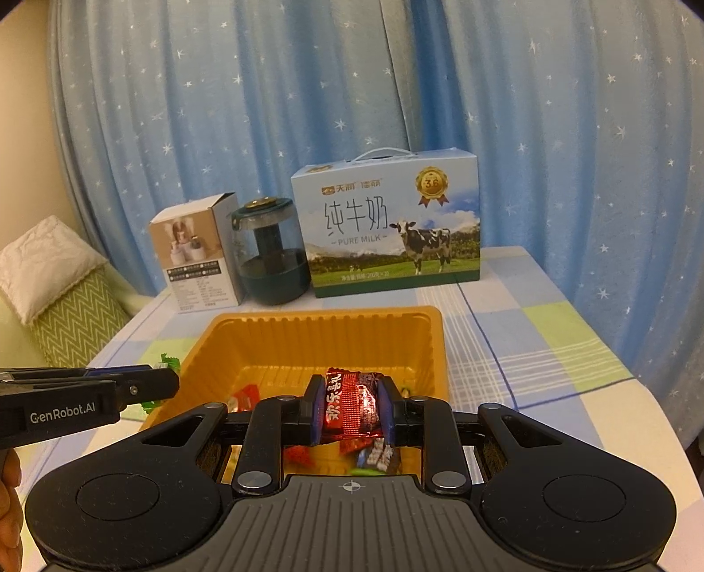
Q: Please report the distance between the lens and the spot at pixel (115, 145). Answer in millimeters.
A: Depth: 925 millimeters.
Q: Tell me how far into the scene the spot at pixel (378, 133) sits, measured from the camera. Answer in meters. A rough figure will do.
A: Estimated at 0.58 meters.
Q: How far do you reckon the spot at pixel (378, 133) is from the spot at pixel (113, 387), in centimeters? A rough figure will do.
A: It comes to 59 centimeters.
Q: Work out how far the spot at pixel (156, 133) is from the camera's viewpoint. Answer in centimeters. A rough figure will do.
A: The spot at pixel (156, 133) sits about 82 centimeters away.
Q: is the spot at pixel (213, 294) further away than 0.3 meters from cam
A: Yes
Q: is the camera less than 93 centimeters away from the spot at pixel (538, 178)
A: Yes
